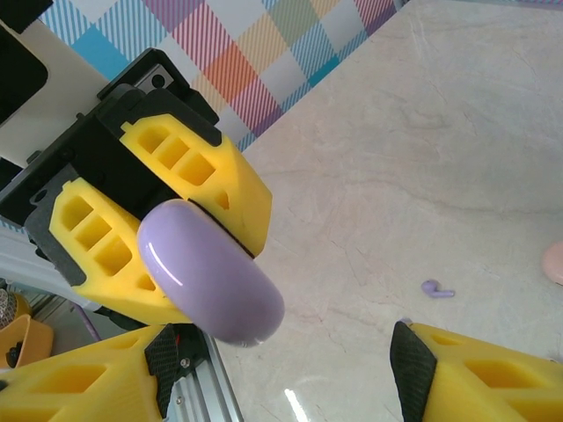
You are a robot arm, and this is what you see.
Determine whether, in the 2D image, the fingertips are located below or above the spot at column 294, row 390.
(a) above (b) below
a
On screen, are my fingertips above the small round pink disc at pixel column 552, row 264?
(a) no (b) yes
a
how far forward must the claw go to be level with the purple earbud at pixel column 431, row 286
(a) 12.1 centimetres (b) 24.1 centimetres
b
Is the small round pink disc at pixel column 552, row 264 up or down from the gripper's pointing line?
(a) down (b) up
a
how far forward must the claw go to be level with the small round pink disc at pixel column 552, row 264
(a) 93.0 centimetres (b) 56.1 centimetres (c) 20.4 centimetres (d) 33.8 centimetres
c
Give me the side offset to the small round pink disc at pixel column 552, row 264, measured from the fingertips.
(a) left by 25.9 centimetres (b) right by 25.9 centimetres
b
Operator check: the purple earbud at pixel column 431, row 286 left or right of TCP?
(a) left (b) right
b
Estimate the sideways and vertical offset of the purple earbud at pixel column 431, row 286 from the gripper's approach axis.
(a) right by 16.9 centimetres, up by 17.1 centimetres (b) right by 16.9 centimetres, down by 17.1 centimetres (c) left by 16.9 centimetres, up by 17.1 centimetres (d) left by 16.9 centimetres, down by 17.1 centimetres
b
